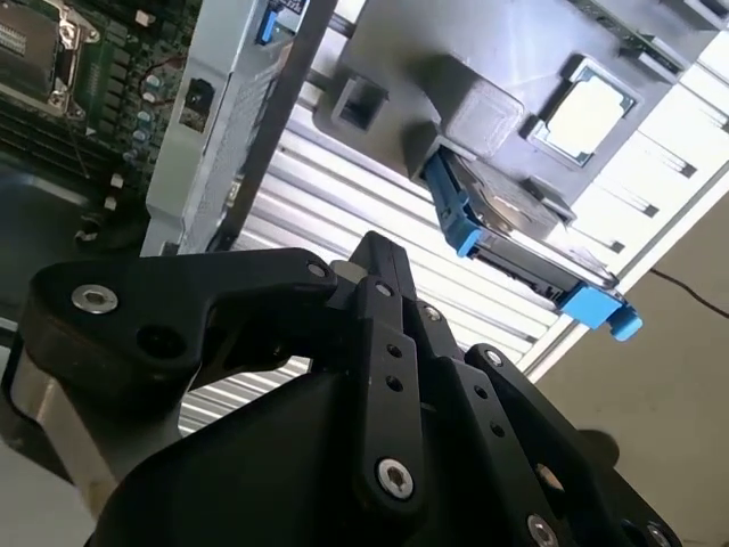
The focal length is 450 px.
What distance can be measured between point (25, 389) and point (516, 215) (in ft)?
0.758

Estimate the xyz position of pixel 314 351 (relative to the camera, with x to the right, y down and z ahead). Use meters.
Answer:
(-0.012, 0.020, 0.112)

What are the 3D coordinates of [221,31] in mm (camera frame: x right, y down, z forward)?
(-51, -86, 160)

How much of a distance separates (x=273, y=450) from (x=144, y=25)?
0.313 meters

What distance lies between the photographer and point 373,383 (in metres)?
0.079

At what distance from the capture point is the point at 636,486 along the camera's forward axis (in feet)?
6.126

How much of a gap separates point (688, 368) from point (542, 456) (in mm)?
1812

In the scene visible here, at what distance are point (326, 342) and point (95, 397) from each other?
2.16 inches

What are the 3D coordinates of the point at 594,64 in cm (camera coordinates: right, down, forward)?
(15.7, -14.2, 30.4)

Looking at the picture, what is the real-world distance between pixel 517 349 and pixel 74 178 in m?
0.425

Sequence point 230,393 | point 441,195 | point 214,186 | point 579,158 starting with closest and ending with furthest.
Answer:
point 214,186 < point 441,195 < point 579,158 < point 230,393

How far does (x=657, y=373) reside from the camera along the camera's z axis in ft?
5.053

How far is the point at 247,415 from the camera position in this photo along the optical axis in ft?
0.232

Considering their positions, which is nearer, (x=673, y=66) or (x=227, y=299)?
(x=227, y=299)

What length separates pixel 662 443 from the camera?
1735 millimetres

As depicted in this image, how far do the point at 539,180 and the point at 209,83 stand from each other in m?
0.271

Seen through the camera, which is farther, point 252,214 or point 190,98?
point 252,214

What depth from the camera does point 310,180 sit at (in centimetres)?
36.6

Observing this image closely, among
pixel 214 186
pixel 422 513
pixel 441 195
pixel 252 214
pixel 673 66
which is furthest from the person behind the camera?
pixel 252 214

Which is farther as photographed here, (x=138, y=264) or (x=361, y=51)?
(x=361, y=51)

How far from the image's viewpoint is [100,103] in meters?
0.314

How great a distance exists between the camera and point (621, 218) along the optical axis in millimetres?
382

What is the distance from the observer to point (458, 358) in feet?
0.362
